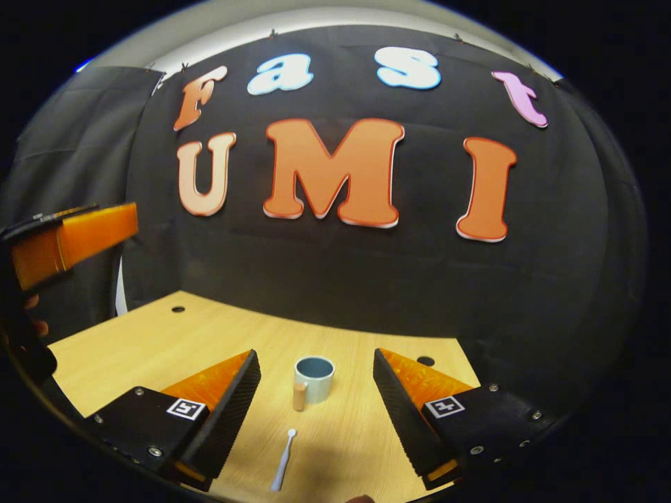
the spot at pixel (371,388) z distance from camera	382 mm
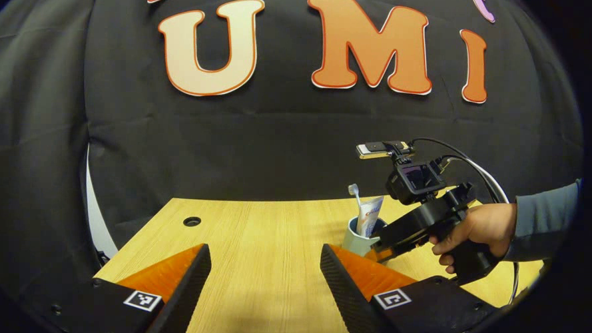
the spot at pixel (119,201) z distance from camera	694 mm
